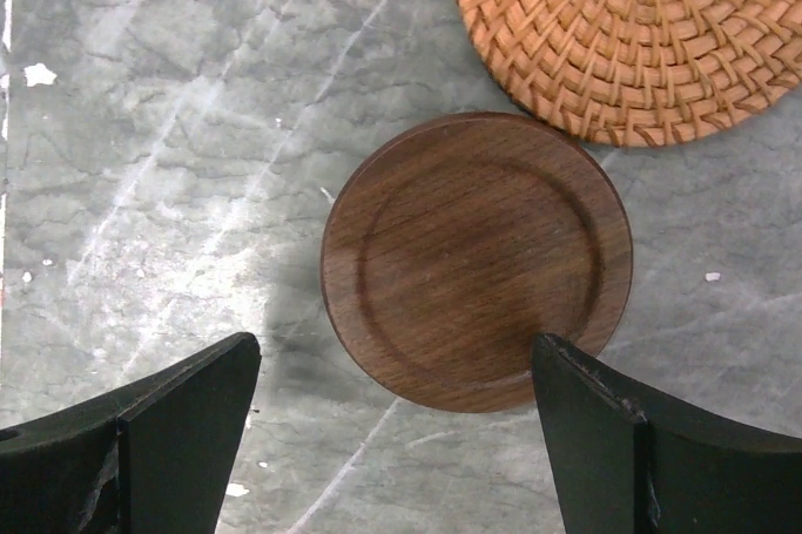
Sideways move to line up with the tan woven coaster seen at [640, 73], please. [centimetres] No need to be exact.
It's 6 cm to the right.
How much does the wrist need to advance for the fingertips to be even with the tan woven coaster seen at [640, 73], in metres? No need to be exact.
0.04 m ahead.
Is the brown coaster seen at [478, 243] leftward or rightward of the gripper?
right
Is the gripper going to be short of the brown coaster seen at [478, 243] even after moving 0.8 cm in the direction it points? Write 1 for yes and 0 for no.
1
